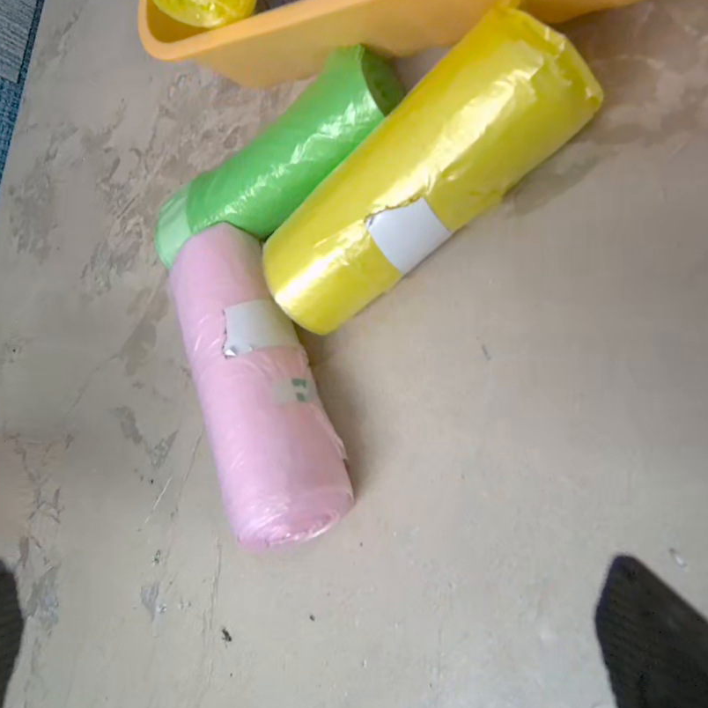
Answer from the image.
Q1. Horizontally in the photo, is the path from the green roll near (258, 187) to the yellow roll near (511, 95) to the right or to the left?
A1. right

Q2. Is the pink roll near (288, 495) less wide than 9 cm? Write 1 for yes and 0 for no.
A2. 1

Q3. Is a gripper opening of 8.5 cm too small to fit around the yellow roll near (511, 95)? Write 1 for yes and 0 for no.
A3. 0

